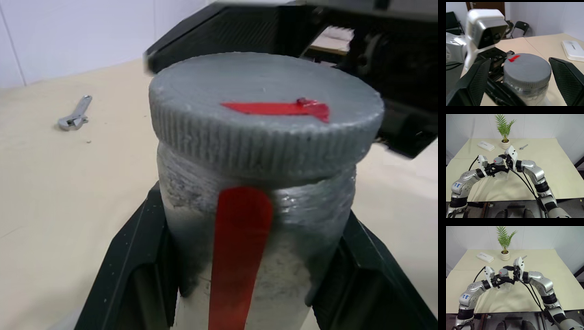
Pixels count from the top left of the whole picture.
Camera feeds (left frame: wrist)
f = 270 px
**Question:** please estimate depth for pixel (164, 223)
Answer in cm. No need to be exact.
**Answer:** 7cm.

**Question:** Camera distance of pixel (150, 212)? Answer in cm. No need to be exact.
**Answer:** 7cm.

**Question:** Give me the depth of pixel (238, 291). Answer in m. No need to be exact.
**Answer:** 0.06m.

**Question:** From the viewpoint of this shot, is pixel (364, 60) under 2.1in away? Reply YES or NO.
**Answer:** NO.

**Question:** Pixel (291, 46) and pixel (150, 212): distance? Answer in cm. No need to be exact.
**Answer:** 8cm.

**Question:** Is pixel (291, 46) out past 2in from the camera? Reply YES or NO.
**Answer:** YES.

